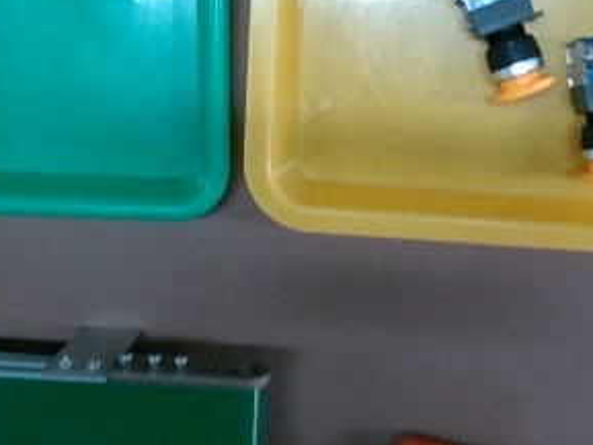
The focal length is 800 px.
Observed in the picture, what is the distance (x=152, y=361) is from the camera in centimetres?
43.8

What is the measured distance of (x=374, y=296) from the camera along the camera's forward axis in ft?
1.558

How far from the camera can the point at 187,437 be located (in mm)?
433

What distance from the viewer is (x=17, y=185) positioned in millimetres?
468

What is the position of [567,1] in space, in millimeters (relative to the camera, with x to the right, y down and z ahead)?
(151, -124, 425)

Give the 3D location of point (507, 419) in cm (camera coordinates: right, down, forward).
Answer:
(13.1, 12.2, 48.4)

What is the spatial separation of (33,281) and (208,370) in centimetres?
12.9

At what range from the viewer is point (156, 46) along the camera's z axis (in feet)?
1.495

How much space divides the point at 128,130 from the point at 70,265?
88 millimetres

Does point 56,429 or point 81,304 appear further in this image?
point 81,304

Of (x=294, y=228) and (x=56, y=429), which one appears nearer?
(x=56, y=429)

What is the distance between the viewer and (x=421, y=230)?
441 millimetres

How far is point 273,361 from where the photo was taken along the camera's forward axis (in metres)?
0.490

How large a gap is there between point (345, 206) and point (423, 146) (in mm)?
57

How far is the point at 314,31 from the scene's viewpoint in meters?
0.444

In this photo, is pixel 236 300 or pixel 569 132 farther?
pixel 236 300

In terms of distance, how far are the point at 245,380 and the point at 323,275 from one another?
83 millimetres

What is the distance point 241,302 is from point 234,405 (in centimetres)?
7.4

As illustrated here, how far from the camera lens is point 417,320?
0.476 meters

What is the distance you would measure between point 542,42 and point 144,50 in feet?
0.735

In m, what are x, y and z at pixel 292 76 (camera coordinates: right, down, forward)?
(-0.002, -0.082, 0.446)
